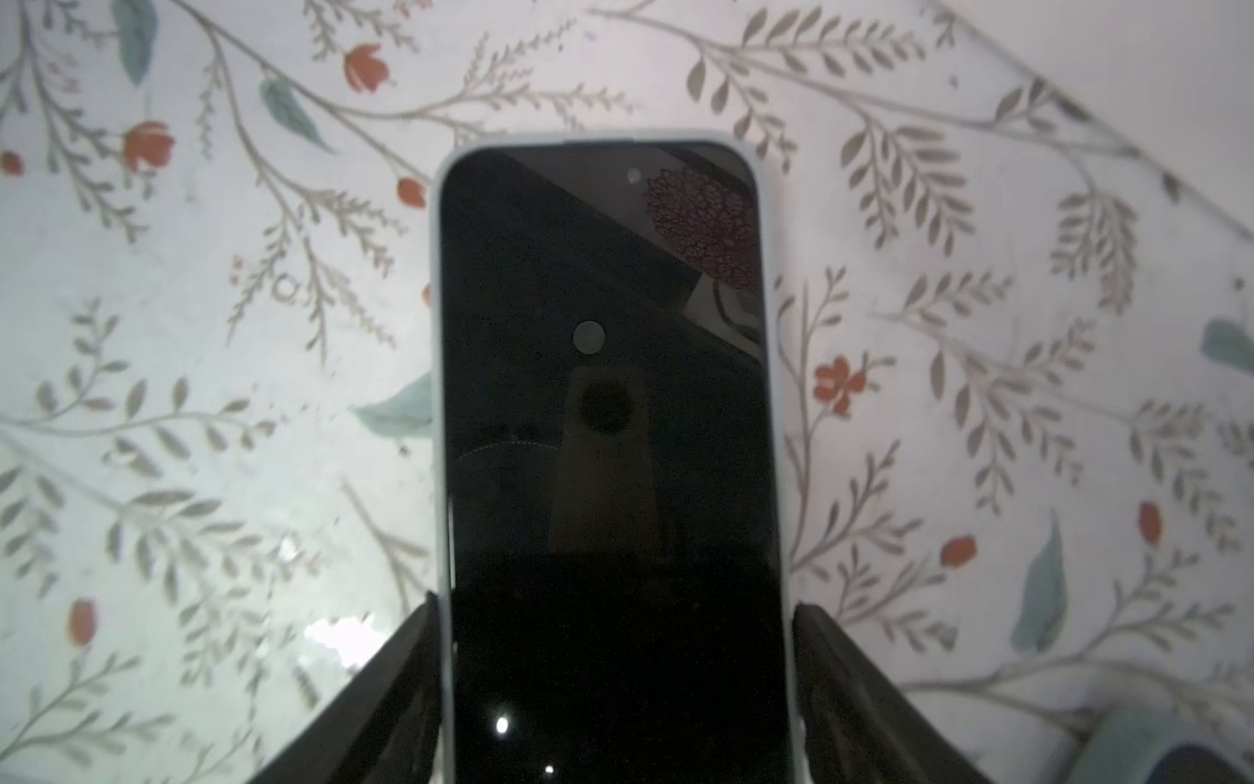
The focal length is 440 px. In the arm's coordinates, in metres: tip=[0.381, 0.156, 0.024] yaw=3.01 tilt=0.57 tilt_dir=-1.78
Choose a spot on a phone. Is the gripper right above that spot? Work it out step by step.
Phone: pixel (620, 654)
Where the gripper would land: (624, 632)
Offset right in the image ≈ 0.000 m
Offset up in the image ≈ -0.004 m
Image right, in the arm's axes = (cos(yaw), sin(yaw)) = (cos(3.01), sin(3.01)) = (-0.991, 0.131)
Image up, in the arm's axes = (-sin(yaw), cos(yaw)) = (-0.131, -0.991)
Move = offset right * image right + offset up * image up = 0.000 * (-0.991, 0.131) + (-0.004) * (-0.131, -0.991) = (0.001, 0.004) m
Target = tip + move = (0.381, 0.156) + (0.001, 0.004) = (0.382, 0.160) m
Distance to move = sqrt(0.001^2 + 0.004^2) = 0.004 m
Lined up (within 0.02 m)? 0.004 < 0.02, so yes
